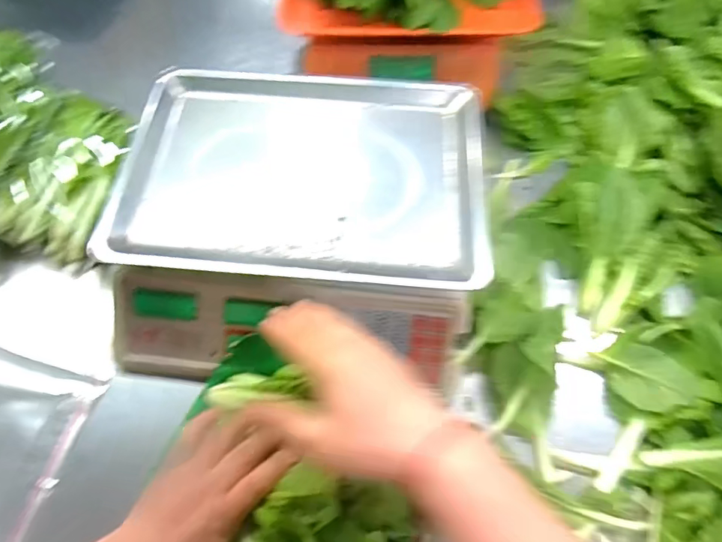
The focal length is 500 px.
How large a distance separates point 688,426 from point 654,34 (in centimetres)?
53.0

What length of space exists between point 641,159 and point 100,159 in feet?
1.98

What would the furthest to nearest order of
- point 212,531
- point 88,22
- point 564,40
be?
1. point 88,22
2. point 564,40
3. point 212,531

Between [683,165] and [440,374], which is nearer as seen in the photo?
[440,374]

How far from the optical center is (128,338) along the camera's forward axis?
47.2 centimetres

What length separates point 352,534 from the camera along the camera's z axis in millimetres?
323

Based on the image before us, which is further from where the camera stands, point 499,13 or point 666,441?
point 499,13

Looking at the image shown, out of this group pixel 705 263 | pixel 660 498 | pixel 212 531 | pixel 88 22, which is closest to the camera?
pixel 212 531

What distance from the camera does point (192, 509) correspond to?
1.182 feet

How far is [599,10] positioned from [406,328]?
601mm

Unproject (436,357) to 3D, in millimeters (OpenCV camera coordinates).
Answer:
(68, 79, 463)

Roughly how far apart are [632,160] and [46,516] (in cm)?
70.6

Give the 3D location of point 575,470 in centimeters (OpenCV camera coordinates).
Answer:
(19.0, 17.7, 46.1)

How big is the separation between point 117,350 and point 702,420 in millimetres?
538

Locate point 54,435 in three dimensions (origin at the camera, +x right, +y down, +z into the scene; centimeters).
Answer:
(-28.8, 15.4, 45.5)

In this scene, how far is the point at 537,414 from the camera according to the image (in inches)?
18.76

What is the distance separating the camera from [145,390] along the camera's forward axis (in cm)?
52.7

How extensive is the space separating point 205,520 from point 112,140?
0.40 m

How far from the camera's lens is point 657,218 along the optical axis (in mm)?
592

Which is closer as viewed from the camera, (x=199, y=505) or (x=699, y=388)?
(x=199, y=505)

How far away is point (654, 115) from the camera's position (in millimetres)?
604

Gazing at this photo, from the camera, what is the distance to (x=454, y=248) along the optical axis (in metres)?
0.45

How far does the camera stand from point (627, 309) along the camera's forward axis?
528 millimetres
